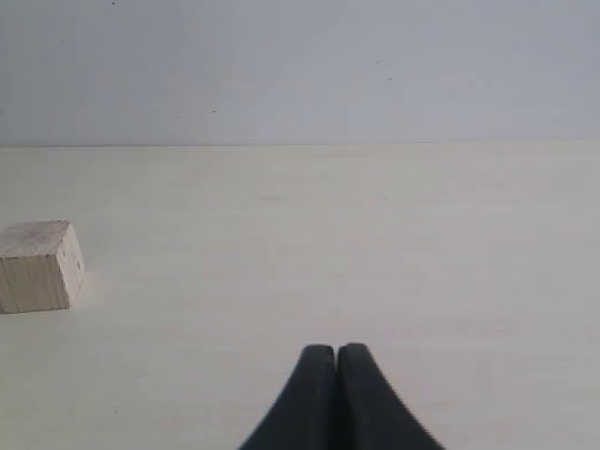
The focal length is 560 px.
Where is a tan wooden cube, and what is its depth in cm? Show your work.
Pixel: (35, 268)
Endpoints: (30, 223), (37, 311)
Size in pixels = √((37 - 30)² + (311 - 223)²) = 88 px
Real size ≈ 6.8 cm
Distance from the camera = focal length × real size / size in pixels = 560 × 6.8 / 88 = 43.3 cm
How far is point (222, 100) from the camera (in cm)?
66.1
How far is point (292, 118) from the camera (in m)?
0.67
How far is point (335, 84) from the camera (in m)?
0.65
